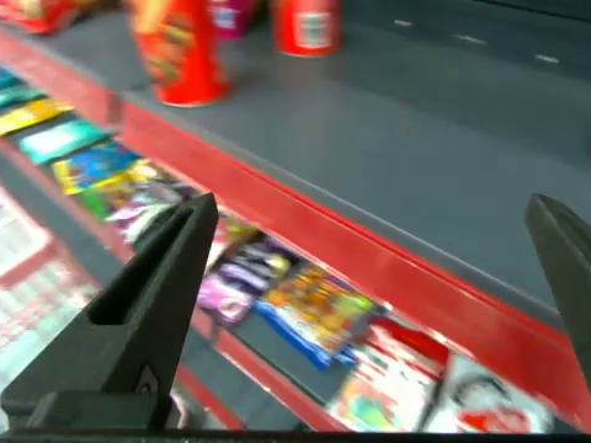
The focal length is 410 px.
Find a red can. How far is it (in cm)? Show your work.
Position in the image: (171, 23)
Edge pixels: (144, 59), (214, 40)
Span in pixels = √((214 − 144)² + (59 − 40)²) = 73 px
Actual span ≈ 5.8 cm
Distance = focal length × actual span ÷ span in pixels = 410 × 5.8 ÷ 73 = 32.6 cm
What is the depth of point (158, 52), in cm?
31.7
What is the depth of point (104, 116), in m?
0.397
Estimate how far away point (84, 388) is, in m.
0.065
